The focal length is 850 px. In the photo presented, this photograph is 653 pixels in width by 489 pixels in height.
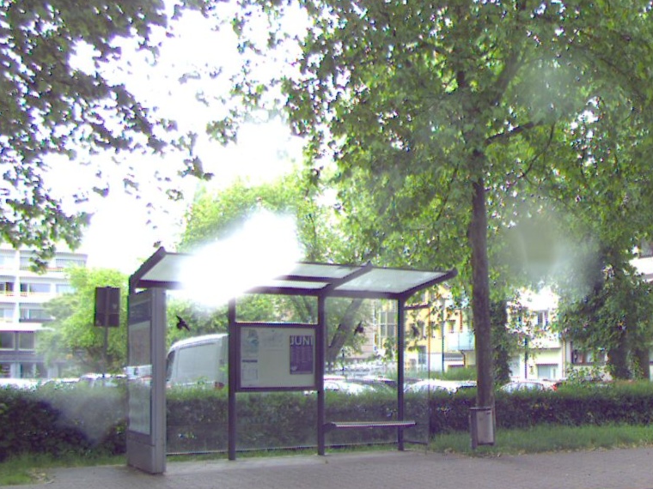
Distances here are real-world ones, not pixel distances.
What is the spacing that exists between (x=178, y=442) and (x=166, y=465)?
3.27 m

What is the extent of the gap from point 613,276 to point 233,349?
17522 mm

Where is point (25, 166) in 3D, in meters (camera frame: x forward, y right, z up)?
(15.92, -5.36, 1.28)

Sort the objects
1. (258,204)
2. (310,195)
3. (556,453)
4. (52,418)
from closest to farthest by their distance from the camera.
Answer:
(556,453) < (52,418) < (258,204) < (310,195)

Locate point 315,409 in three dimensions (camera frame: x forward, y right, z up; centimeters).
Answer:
(1339, -16, -255)

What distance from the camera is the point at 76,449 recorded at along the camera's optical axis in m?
13.3

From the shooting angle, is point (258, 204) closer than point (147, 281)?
No

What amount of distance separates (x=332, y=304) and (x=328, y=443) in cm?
3247

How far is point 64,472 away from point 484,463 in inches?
216

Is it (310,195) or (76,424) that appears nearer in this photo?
(76,424)

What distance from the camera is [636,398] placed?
19.0m

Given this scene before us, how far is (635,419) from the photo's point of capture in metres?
18.6

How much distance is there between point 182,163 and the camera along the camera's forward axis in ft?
46.5

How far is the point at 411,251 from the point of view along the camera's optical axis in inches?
729

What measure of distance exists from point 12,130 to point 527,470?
11.2 meters

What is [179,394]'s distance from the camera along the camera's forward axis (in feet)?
47.4

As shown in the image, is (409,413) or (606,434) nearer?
(606,434)

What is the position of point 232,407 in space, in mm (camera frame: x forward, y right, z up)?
(15009, -1651, -2795)

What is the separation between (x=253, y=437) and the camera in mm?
14972

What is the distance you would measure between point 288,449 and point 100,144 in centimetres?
511

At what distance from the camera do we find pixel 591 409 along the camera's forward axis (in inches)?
718

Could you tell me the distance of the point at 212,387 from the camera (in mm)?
14811

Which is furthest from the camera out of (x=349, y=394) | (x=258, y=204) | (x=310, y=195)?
(x=310, y=195)
